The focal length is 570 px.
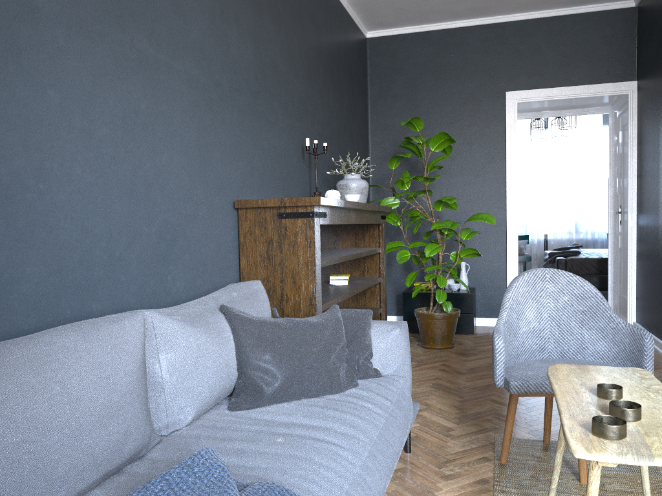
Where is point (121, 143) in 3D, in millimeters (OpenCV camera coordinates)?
(-744, -406, 2038)

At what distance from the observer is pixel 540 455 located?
8.22ft

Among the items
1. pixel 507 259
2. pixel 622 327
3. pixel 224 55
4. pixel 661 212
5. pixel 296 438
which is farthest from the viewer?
pixel 507 259

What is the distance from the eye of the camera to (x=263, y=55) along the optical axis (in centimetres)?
328

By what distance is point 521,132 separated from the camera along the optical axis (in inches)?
386

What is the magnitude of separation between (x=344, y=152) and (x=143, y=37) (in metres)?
2.94

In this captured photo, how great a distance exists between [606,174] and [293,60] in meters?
7.88

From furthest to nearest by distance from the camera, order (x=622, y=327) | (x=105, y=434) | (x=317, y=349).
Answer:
(x=622, y=327)
(x=317, y=349)
(x=105, y=434)

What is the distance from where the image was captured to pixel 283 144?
3577 millimetres

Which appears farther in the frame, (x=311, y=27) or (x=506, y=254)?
(x=506, y=254)

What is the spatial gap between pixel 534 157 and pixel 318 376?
28.9ft

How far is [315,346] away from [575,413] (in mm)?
900

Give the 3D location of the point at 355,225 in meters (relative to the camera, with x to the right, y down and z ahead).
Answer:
(0.20, -0.26, 4.59)

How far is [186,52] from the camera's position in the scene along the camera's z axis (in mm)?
2468

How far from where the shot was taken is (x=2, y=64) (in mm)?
1548

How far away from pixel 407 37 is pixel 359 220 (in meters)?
2.92

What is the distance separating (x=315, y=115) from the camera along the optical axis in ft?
13.8

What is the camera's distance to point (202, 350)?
1.81 metres

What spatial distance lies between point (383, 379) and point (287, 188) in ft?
5.57

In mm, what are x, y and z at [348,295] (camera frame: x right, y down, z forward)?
(106, 236, 3534)

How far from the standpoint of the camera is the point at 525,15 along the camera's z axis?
5.43 meters

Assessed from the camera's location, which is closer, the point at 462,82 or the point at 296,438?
the point at 296,438
